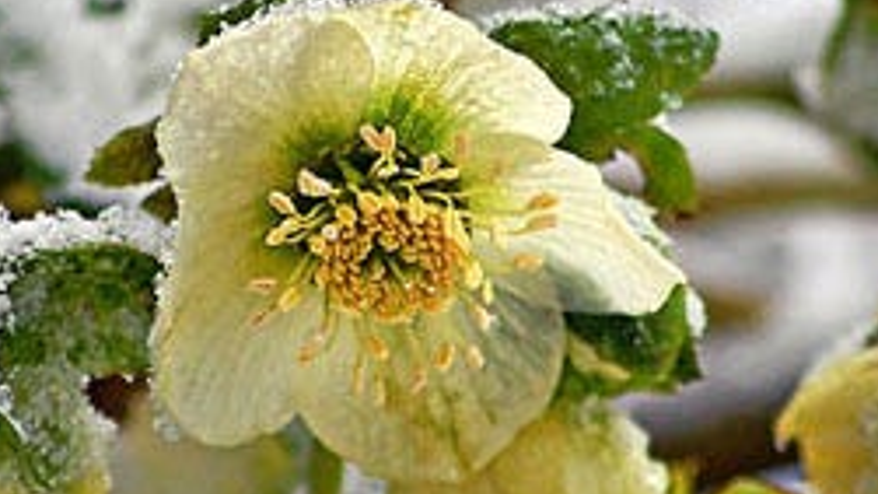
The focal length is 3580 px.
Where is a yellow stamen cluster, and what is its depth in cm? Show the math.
Position in the image: (386, 232)
Edge pixels: (267, 236), (547, 225)
Apparent span = sqrt((547 - 267)**2 + (236 - 225)**2) = 280 px
True span ~ 3.1 cm
Distance from the camera = focal length * true span / apparent span = 3580 * 3.1 / 280 = 39.6 cm
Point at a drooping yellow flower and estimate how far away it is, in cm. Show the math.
Position in the image: (379, 236)
Edge pixels: (169, 117), (561, 348)
Apparent span = sqrt((561 - 169)**2 + (348 - 117)**2) = 455 px
True span ~ 5.0 cm
Distance from the camera = focal length * true span / apparent span = 3580 * 5.0 / 455 = 39.3 cm
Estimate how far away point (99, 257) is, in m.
0.380
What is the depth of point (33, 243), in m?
0.376
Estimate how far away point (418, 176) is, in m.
0.407
